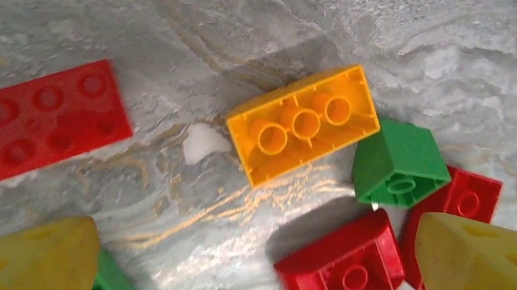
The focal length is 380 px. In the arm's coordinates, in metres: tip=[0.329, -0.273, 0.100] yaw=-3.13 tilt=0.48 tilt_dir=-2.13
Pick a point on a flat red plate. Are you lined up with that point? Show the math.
Flat red plate: at (31, 122)
Spot straight below the gripper: (207, 163)
Offset right in the image ≈ -0.067 m
Offset up in the image ≈ 0.023 m
Image right, in the arm's axes = (cos(yaw), sin(yaw)) = (cos(-3.13), sin(-3.13)) = (-1.000, -0.012)
Image up, in the arm's axes = (-sin(yaw), cos(yaw)) = (0.012, -1.000)
Move = offset right * image right + offset up * image up = -0.067 * (-1.000, -0.012) + 0.023 * (0.012, -1.000) = (0.067, -0.022) m
Goal = tip + move = (0.329, -0.273) + (0.067, -0.022) = (0.396, -0.295) m
Distance to move = sqrt(0.067^2 + (-0.022)^2) = 0.071 m
Lined up (within 0.02 m)? 0.071 >= 0.02, so no
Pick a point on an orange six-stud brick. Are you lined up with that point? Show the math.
Orange six-stud brick: at (305, 124)
Spot straight below the gripper: (207, 163)
Offset right in the image ≈ 0.040 m
Offset up in the image ≈ 0.019 m
Image right, in the arm's axes = (cos(yaw), sin(yaw)) = (cos(-3.13), sin(-3.13)) = (-1.000, -0.012)
Image up, in the arm's axes = (-sin(yaw), cos(yaw)) = (0.012, -1.000)
Move = offset right * image right + offset up * image up = 0.040 * (-1.000, -0.012) + 0.019 * (0.012, -1.000) = (-0.040, -0.019) m
Goal = tip + move = (0.329, -0.273) + (-0.040, -0.019) = (0.289, -0.292) m
Distance to move = sqrt((-0.040)^2 + (-0.019)^2) = 0.044 m
Lined up (within 0.02 m)? 0.044 >= 0.02, so no
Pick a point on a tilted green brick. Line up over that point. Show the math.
Tilted green brick: at (398, 163)
Spot straight below the gripper: (207, 163)
Offset right in the image ≈ 0.081 m
Offset up in the image ≈ 0.001 m
Image right, in the arm's axes = (cos(yaw), sin(yaw)) = (cos(-3.13), sin(-3.13)) = (-1.000, -0.012)
Image up, in the arm's axes = (-sin(yaw), cos(yaw)) = (0.012, -1.000)
Move = offset right * image right + offset up * image up = 0.081 * (-1.000, -0.012) + 0.001 * (0.012, -1.000) = (-0.081, -0.002) m
Goal = tip + move = (0.329, -0.273) + (-0.081, -0.002) = (0.248, -0.275) m
Distance to move = sqrt((-0.081)^2 + (-0.002)^2) = 0.081 m
Already lined up (within 0.02 m)? 0.081 >= 0.02, so no
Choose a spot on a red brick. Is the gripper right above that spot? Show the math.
Red brick: at (348, 272)
Spot straight below the gripper: (207, 163)
Offset right in the image ≈ 0.063 m
Offset up in the image ≈ -0.052 m
Image right, in the arm's axes = (cos(yaw), sin(yaw)) = (cos(-3.13), sin(-3.13)) = (-1.000, -0.012)
Image up, in the arm's axes = (-sin(yaw), cos(yaw)) = (0.012, -1.000)
Move = offset right * image right + offset up * image up = 0.063 * (-1.000, -0.012) + (-0.052) * (0.012, -1.000) = (-0.064, 0.051) m
Goal = tip + move = (0.329, -0.273) + (-0.064, 0.051) = (0.265, -0.222) m
Distance to move = sqrt((-0.064)^2 + 0.051^2) = 0.082 m
Lined up (within 0.02 m)? 0.082 >= 0.02, so no
